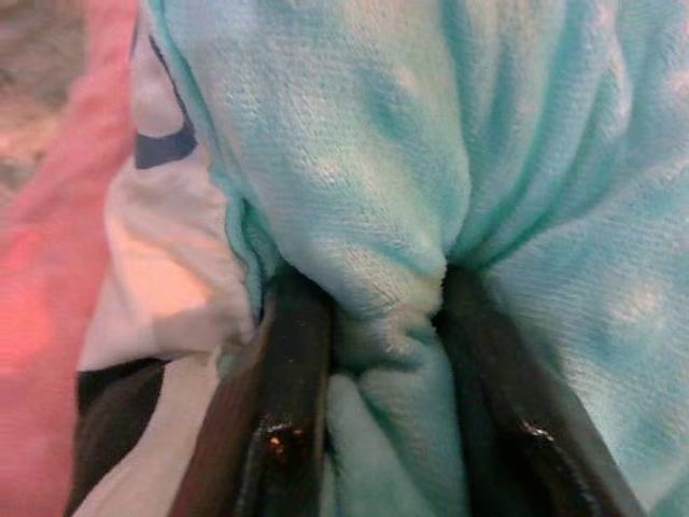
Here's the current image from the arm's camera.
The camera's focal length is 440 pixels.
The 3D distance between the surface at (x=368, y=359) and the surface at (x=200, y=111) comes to 2.1 in.
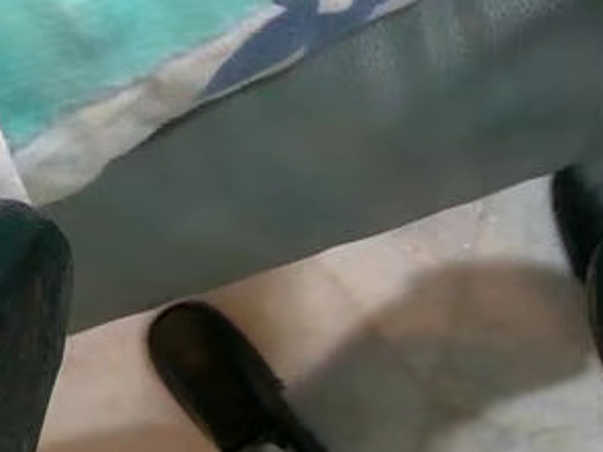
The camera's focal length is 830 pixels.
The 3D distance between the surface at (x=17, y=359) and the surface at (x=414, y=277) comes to 22.9 in.
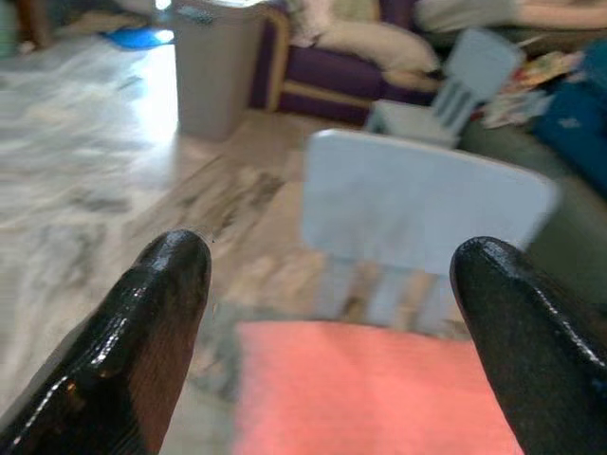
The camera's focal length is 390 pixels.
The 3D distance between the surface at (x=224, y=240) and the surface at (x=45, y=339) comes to 20.7 in.
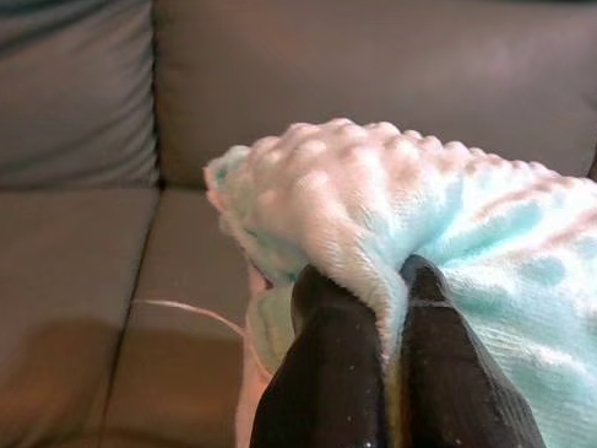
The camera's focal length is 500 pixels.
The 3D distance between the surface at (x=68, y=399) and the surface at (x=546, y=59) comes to 24.7 in.
